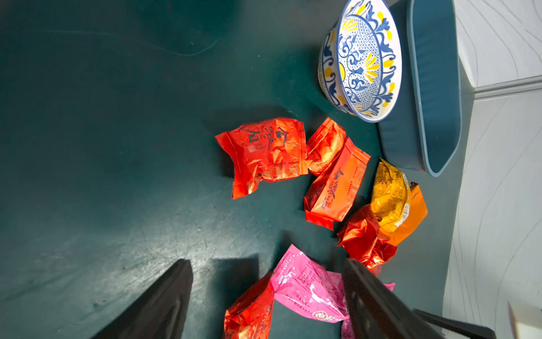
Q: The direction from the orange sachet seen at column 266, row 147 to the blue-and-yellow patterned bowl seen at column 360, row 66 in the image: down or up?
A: up
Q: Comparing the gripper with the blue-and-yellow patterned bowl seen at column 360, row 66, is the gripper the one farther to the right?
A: no
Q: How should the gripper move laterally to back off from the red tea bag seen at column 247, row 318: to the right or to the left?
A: right
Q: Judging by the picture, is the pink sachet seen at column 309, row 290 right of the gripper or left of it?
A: right
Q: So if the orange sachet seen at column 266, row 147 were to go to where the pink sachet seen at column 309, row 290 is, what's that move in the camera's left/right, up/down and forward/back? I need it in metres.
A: right: 0.045 metres / down: 0.138 metres / forward: 0.038 metres
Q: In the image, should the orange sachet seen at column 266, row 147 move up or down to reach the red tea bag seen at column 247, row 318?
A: down
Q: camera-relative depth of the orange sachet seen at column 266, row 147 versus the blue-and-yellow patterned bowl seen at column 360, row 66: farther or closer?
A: closer
